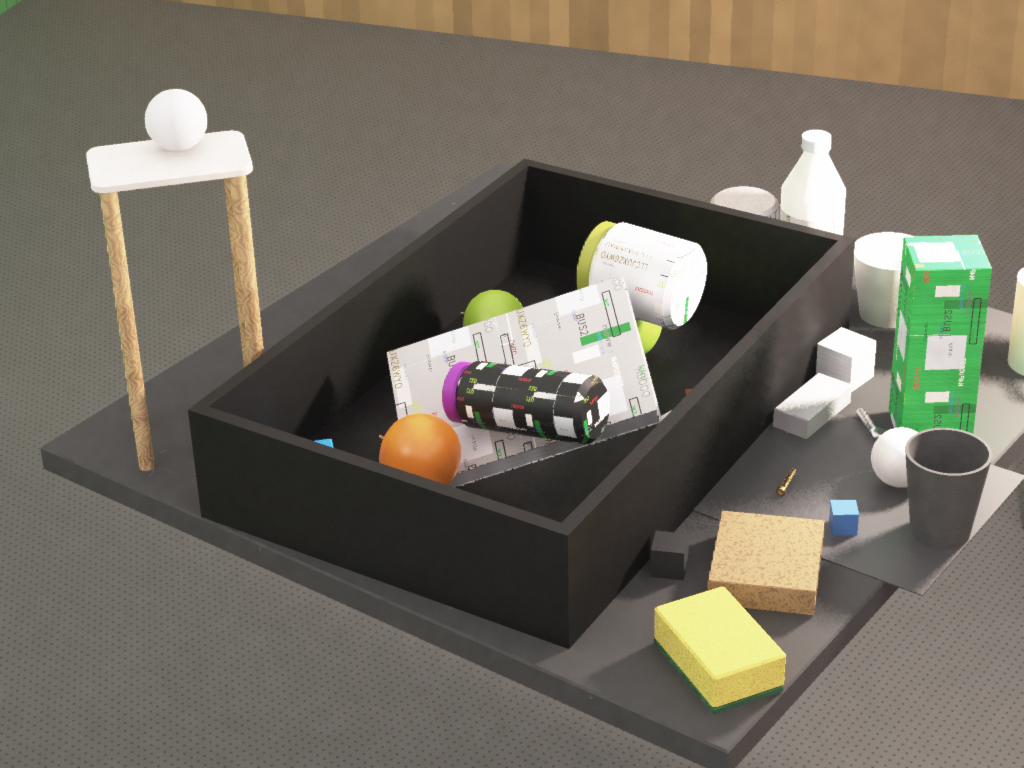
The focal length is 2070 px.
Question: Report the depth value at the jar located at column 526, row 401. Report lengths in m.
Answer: 1.88m

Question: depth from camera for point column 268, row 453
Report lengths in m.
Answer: 1.86m

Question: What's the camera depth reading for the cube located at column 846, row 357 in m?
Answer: 2.10m

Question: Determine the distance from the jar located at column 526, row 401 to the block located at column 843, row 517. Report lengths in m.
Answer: 0.31m

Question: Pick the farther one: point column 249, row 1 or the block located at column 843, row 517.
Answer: point column 249, row 1

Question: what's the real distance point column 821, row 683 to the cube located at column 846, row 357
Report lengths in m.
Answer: 1.07m

